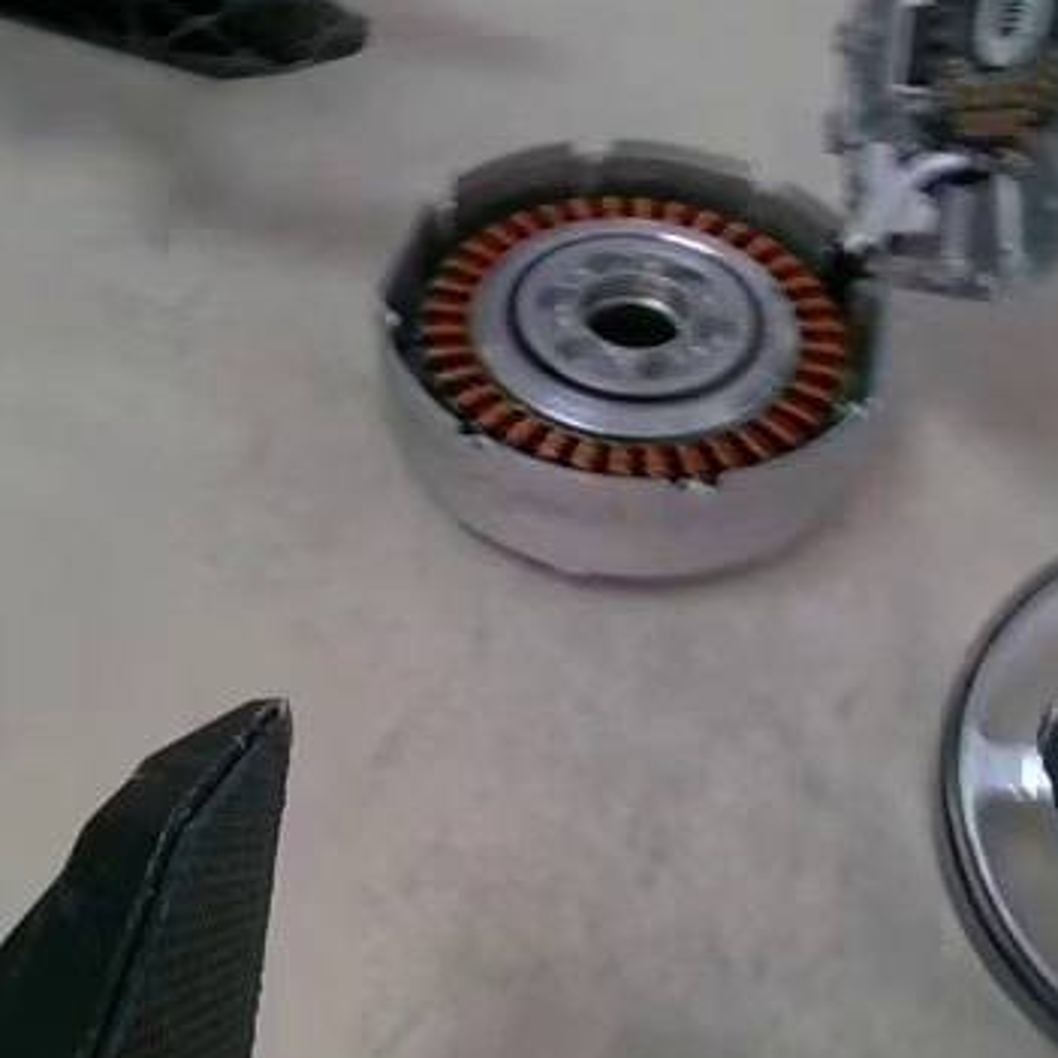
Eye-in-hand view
[request] Measure the width of the disc at column 631, row 333 from the image.
[reply] I'd say 8.7 centimetres.
